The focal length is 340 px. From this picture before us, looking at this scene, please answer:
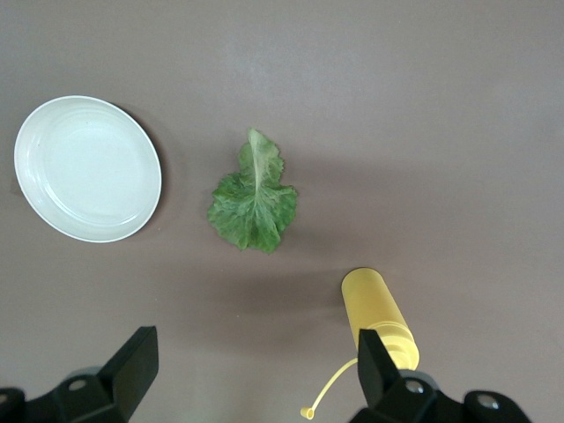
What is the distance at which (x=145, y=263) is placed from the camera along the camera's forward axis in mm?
517

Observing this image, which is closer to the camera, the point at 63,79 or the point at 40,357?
the point at 63,79

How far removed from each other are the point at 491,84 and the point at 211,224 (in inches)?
16.29

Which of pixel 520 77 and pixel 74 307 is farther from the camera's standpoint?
pixel 74 307

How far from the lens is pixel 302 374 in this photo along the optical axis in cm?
56.6

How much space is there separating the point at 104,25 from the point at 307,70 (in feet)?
0.863

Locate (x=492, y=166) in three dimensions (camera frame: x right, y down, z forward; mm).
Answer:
(284, -63, 462)

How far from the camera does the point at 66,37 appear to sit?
1.414ft

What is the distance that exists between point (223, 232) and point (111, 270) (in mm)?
191

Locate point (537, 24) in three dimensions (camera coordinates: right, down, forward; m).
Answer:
(0.308, -0.230, 0.412)

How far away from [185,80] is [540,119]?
467 mm

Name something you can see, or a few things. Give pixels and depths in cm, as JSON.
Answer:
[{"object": "yellow bottle", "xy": [381, 317], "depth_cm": 37.7}]

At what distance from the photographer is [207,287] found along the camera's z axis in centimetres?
52.6

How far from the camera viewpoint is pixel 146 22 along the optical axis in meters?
0.424

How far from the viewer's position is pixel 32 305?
0.542m

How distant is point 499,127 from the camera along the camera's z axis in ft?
1.466

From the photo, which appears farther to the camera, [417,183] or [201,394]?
[201,394]

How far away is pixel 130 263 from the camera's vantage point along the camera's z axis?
1.697 feet
